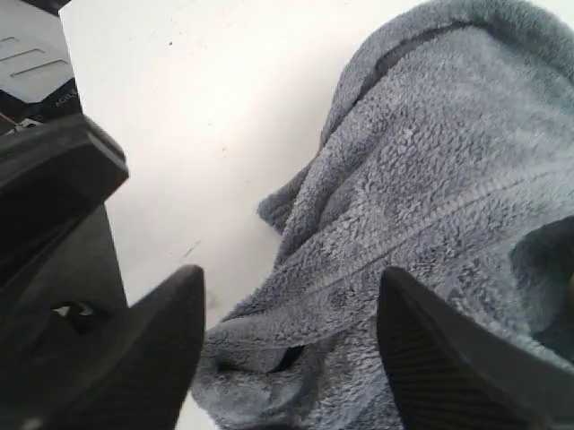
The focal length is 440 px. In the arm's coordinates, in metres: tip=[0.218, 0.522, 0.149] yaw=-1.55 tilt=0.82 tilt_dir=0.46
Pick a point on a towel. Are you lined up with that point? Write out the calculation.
Towel: pixel (439, 178)
Going straight down, the gripper lands at: (357, 336)
Gap right in the picture ≈ 0.039 m
Gap up in the picture ≈ 0.059 m
Picture right, in the arm's axes = (cos(yaw), sin(yaw)) = (cos(-1.55), sin(-1.55)) = (0.021, -1.000)
Picture up, in the arm's axes = (-sin(yaw), cos(yaw)) = (1.000, 0.021)
Move = gap right * picture right + gap up * picture up = 0.039 * (0.021, -1.000) + 0.059 * (1.000, 0.021) = (0.060, -0.038) m
New position = tip + move = (0.218, 0.522) + (0.060, -0.038) = (0.278, 0.484) m
Distance to move = sqrt(0.060^2 + (-0.038)^2) = 0.071 m
Lined up (within 0.02 m)? 0.071 >= 0.02, so no
